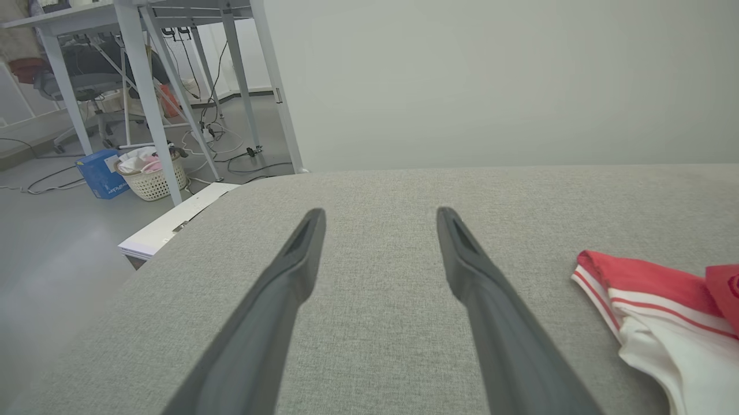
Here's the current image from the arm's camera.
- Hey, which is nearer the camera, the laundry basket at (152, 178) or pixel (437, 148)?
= pixel (437, 148)
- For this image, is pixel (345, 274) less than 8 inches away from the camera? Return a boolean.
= False
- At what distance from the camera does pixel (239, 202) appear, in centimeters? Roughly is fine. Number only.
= 43
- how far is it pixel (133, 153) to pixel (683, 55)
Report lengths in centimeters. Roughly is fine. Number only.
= 182
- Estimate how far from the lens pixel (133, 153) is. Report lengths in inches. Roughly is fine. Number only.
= 49
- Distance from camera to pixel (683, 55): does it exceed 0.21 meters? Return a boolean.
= True
